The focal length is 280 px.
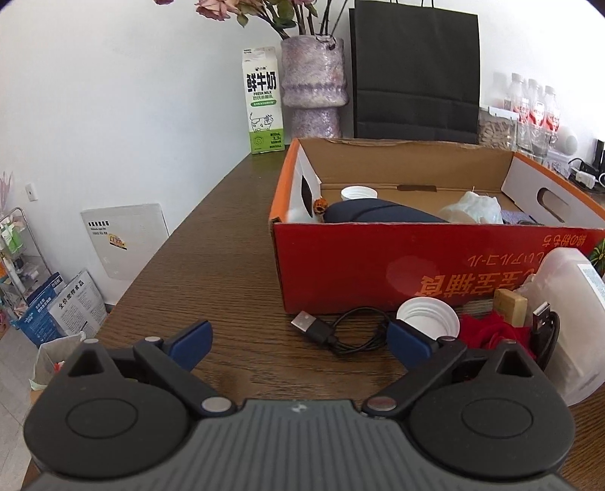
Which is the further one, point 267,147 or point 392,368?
point 267,147

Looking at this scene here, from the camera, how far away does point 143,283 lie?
0.232m

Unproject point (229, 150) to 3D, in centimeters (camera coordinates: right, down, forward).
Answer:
(-18.2, -26.5, 68.0)

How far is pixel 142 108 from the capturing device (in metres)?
0.626

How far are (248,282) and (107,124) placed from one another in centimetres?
81.5

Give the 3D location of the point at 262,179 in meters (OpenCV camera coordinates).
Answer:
(-0.058, -0.114, 0.429)

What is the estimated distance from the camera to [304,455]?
4.3cm

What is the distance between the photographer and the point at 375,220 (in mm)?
211

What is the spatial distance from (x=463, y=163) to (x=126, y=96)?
836 mm

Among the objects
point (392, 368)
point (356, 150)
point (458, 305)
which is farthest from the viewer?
point (356, 150)

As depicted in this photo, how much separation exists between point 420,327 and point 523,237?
91mm

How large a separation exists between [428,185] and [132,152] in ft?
2.612

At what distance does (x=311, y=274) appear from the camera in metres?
0.166

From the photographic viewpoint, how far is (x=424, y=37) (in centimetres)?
38.7

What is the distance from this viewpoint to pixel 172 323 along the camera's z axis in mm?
191

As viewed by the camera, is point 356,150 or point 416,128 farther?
point 416,128

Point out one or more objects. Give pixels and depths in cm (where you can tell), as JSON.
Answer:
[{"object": "purple vase", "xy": [314, 87], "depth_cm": 46.3}, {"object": "tan block", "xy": [511, 304], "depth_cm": 14.3}, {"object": "black paper bag", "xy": [414, 68], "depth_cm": 42.6}, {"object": "dark pouch", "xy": [374, 213], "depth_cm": 21.7}, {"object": "milk carton", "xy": [263, 100], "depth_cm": 51.3}, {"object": "white wipes pack", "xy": [571, 321]}]

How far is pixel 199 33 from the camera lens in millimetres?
504
